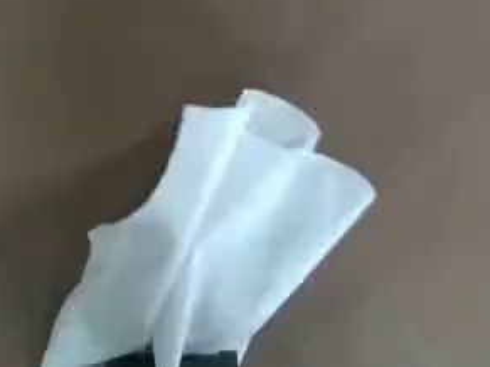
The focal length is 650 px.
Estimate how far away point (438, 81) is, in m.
0.151
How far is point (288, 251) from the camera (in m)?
0.153
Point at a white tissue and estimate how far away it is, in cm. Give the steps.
Location: (248, 207)
Endpoints: (117, 222), (251, 335)
Size in pixels = √((251 − 117)² + (335 − 222)²) = 175 px
Actual size ≈ 4.1 cm
Depth = focal length × actual size ÷ size in pixels = 650 × 4.1 ÷ 175 = 15.2 cm
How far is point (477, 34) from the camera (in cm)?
14.8
